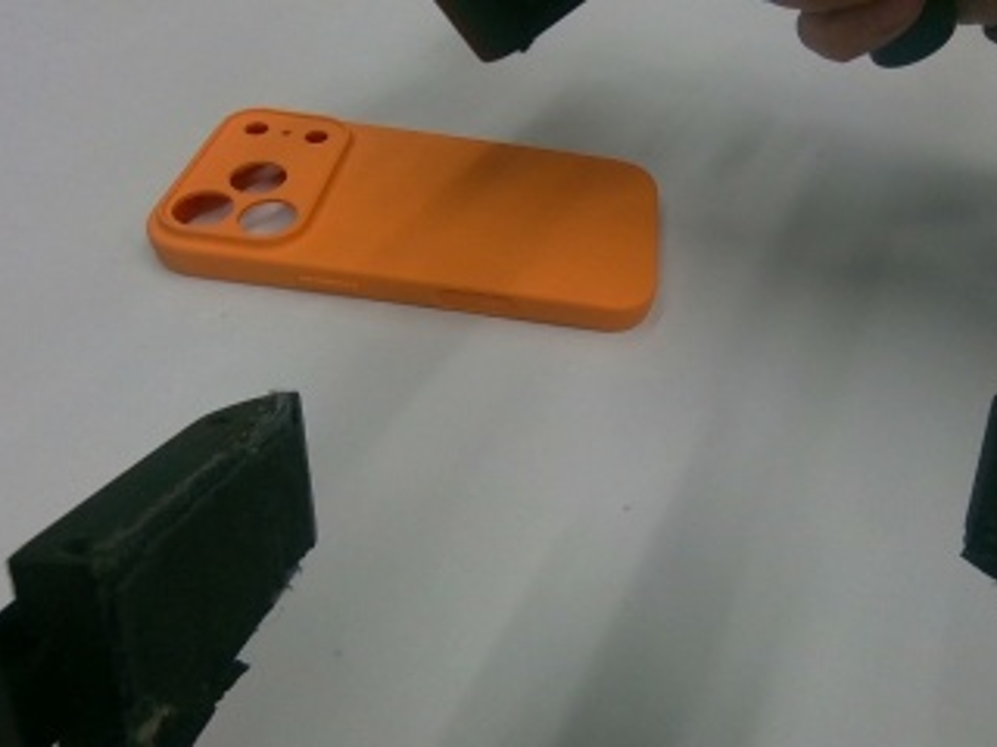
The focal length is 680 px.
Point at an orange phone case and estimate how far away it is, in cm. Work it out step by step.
Location: (409, 219)
Opposite edges: (171, 185), (659, 249)
Apparent size = √((659 − 171)² + (249 − 185)²) = 492 px
Real size ≈ 15.0 cm
Depth = focal length × real size ÷ apparent size = 680 × 15.0 ÷ 492 = 20.7 cm
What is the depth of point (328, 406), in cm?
17.8
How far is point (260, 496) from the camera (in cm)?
7.3
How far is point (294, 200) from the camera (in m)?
0.205
